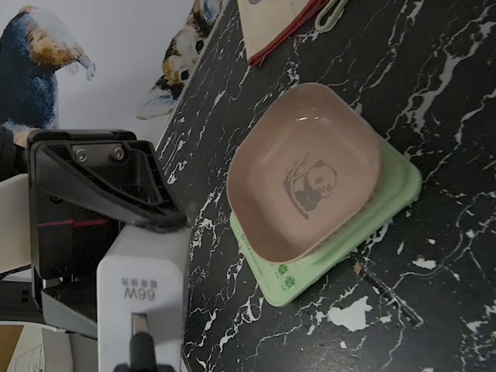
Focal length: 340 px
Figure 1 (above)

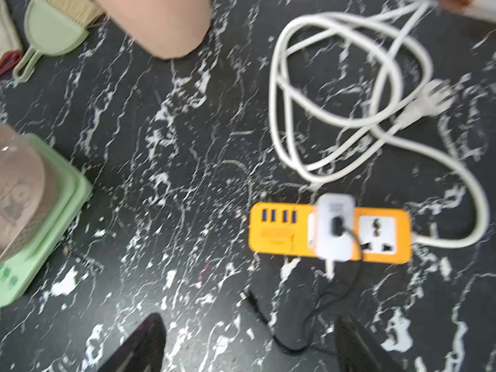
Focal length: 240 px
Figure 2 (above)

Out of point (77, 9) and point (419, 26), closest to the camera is point (419, 26).
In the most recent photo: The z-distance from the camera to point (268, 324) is 27.1 centimeters.
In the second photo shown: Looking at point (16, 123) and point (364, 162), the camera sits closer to point (364, 162).
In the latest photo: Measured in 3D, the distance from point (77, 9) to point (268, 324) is 49.9 centimeters.
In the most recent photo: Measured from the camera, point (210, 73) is 33.6 centimeters away.
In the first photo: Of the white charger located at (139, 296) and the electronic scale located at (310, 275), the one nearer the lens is the white charger.
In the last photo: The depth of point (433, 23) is 30.0 centimeters.
